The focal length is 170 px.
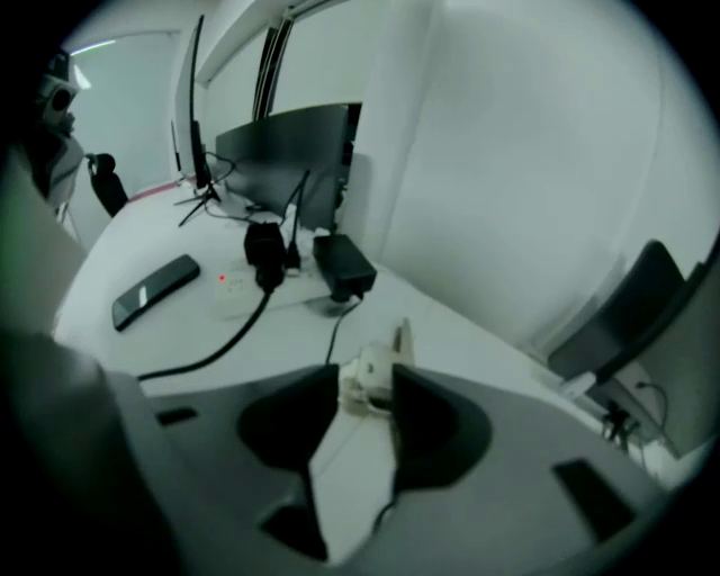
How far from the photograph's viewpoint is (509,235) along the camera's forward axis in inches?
8.98

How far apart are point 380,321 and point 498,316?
27.0 cm

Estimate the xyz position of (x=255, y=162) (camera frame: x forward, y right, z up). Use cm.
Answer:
(36.4, -29.7, 34.1)

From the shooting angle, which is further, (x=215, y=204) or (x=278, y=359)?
(x=215, y=204)

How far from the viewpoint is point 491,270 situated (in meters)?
0.271

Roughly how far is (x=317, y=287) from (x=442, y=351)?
17.9 centimetres

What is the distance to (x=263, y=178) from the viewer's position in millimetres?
372

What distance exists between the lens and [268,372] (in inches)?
5.51

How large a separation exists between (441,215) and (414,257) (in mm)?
102

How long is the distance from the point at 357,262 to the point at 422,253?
20.1cm

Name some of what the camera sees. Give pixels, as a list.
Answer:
- metal clip (372, 363)

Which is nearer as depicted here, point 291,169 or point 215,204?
point 291,169

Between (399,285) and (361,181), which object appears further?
(361,181)

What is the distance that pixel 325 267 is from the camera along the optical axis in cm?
18.6

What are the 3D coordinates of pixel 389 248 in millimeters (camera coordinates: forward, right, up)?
(374, 60, 84)

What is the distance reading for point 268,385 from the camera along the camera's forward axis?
0.061 metres

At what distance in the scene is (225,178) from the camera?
1.782 ft

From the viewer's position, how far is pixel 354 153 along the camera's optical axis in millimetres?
283
